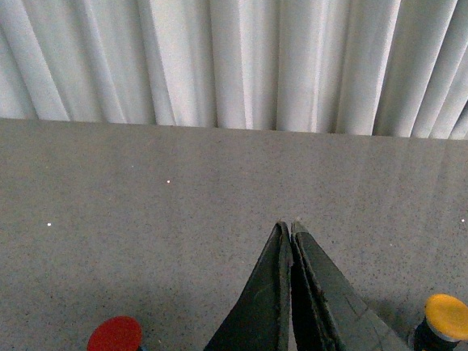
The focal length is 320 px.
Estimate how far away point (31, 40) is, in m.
0.629
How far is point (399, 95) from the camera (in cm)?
65.3
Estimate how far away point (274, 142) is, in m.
0.675
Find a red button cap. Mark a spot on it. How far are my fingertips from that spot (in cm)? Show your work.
Where the fingertips would meet: pixel (286, 232), depth: about 10.2 cm
Red button cap: pixel (115, 336), depth: about 23.8 cm
Ahead = object depth - fingertip depth = 23.8 - 10.2 = 13.6 cm
Right of the fingertips: about -11.5 cm
Down from the fingertips: about 10.7 cm
Straight-line distance = sqrt(ahead^2 + right^2 + down^2) = sqrt(13.6^2 + (-11.5)^2 + 10.7^2) = 20.8 cm
